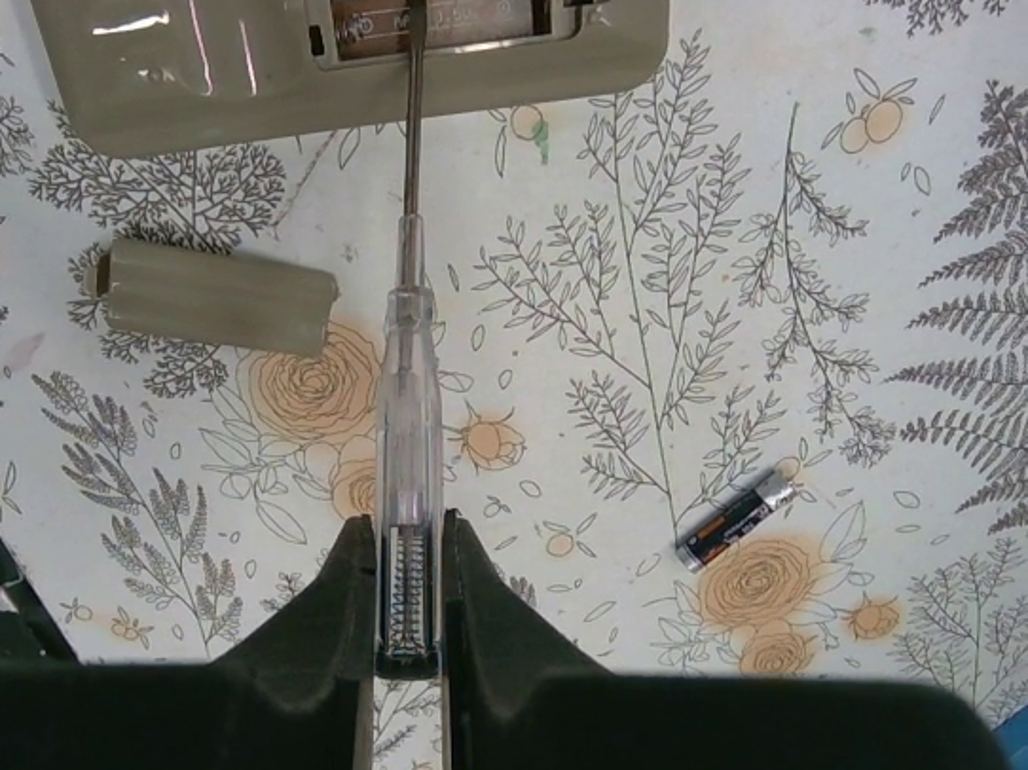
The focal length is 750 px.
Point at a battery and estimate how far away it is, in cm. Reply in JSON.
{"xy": [772, 494], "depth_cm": 23.5}
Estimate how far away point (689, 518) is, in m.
0.25
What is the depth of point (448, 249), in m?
0.20
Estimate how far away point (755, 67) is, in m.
0.18
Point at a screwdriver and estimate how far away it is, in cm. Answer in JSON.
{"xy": [410, 399], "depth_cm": 13.1}
